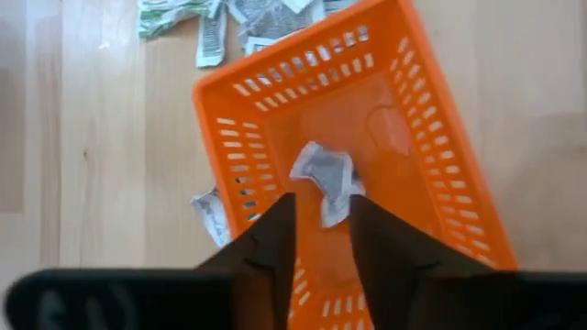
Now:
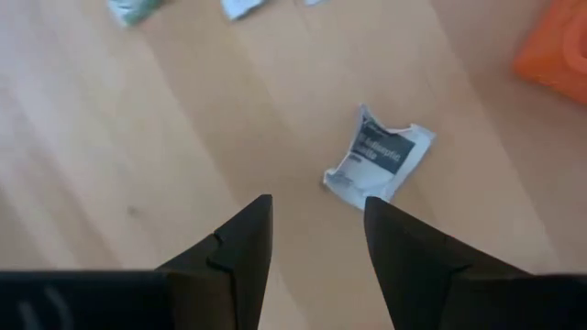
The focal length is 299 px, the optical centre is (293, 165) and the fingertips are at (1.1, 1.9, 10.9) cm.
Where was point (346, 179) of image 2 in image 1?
[208, 208]
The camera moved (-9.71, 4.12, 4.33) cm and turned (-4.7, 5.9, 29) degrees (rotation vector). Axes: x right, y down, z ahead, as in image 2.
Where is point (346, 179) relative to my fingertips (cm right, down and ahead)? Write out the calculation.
Match in image 1: (208, 208)
Lens distortion: small
With the camera's turn undone = (208, 208) rotated by (4.7, -5.9, -29) degrees = (203, 229)
Parallax in x = 203 − 346 = -143 px
Pixels from centre = 203 − 293 = -90 px
Depth = (focal length × move right − pixels from centre × move ahead) ÷ parallax = (299 × (-9.71) − (-90) × 4.33) ÷ (-143) = (-2903.29 − (-389.7)) ÷ (-143) = -2513.59 ÷ (-143) = 17.6 cm
Right of the camera = (x − centre x) × depth ÷ focal length = (346 − 293) × 17.6 ÷ 299 = 3.1 cm
Down from the camera = (y − centre y) × depth ÷ focal length = (179 − 165) × 17.6 ÷ 299 = 0.8 cm
Offset = (right, down, depth) − fingertips = (3.1, 0.8, 17.6) − (1.1, 1.9, 10.9) = (2.0, -1.1, 6.7) cm
Would closing now pinch that exact spot? no
